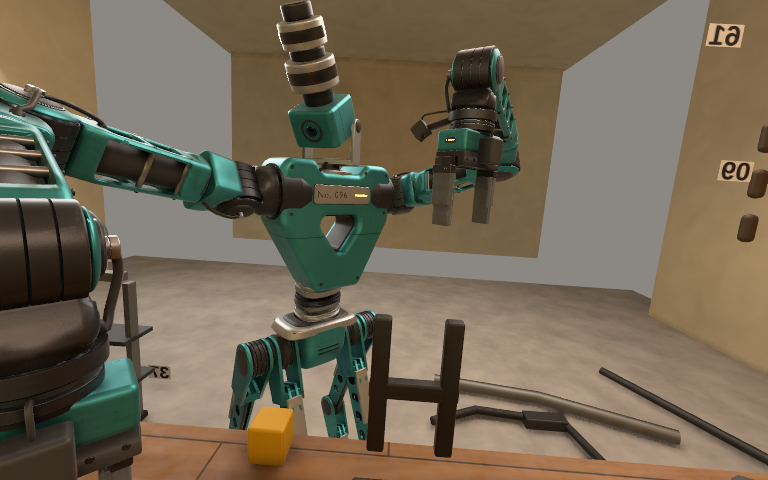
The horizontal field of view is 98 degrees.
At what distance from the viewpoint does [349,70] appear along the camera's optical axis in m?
6.135

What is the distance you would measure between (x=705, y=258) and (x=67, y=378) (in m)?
4.187

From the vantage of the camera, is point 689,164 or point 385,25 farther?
point 385,25

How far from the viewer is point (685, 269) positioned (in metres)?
3.234

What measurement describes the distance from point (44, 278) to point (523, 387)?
2.408 m

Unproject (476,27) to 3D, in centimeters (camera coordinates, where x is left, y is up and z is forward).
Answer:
(-128.6, 295.4, 469.0)

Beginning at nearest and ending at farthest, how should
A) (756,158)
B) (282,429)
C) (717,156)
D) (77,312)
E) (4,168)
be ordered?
(77,312) < (4,168) < (282,429) < (756,158) < (717,156)

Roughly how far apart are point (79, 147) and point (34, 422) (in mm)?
353

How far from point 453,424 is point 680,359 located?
3.328 meters

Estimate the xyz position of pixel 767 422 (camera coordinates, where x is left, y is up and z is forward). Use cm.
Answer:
(-220.3, -104.8, 193.8)

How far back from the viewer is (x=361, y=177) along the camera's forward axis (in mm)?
802

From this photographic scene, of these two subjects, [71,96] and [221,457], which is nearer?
[221,457]

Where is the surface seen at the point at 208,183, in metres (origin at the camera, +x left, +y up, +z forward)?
(0.293, 0.094, 0.563)

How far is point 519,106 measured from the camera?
612.0 cm

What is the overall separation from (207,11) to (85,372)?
602.8 cm

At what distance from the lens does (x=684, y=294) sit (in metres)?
3.226

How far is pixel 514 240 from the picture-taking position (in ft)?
21.337

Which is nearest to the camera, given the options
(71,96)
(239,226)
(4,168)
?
(4,168)

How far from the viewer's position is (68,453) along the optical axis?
18.1cm

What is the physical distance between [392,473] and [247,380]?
18.27 inches

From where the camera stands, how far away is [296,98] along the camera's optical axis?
20.494 feet

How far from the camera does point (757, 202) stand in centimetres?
263.0

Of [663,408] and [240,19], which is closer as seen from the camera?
[663,408]
